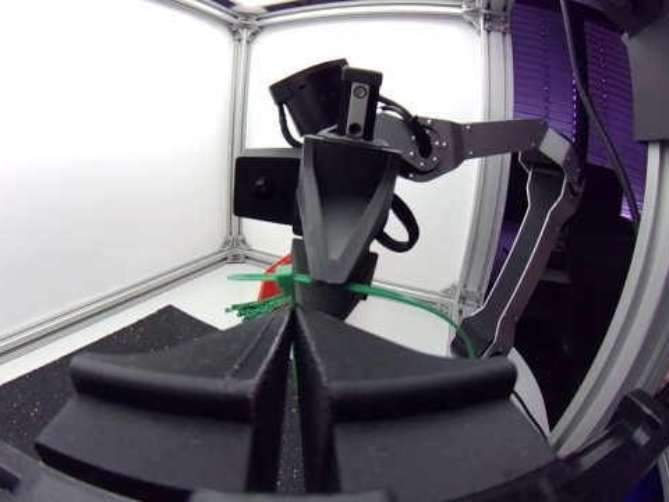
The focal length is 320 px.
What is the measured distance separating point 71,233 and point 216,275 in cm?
44.1

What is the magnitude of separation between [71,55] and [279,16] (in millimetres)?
592

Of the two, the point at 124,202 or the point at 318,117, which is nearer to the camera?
the point at 318,117

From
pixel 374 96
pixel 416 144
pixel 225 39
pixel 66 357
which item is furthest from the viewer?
pixel 225 39

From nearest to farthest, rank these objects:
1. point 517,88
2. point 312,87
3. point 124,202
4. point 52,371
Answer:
point 312,87
point 52,371
point 124,202
point 517,88

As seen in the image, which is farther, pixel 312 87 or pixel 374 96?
pixel 312 87

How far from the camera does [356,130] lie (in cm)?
15.8

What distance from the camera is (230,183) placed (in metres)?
0.930

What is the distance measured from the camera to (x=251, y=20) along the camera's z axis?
0.738 meters

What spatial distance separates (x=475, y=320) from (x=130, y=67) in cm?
83.3

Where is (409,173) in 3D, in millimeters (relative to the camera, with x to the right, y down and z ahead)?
(64, -64, 256)

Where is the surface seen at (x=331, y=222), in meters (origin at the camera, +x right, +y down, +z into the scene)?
(-0.001, -0.012, 0.137)

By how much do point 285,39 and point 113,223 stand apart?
0.690 metres

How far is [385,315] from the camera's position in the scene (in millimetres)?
754

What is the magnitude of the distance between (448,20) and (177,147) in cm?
78.0

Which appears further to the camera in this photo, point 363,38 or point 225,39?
point 225,39

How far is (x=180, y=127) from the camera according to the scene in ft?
2.326

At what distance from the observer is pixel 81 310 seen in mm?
507

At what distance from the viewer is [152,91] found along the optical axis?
59.3 cm

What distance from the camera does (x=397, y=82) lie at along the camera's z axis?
703mm

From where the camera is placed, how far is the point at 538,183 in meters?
0.311

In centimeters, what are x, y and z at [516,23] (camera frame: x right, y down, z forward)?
(149.8, -168.4, 166.7)

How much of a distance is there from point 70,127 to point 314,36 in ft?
2.194
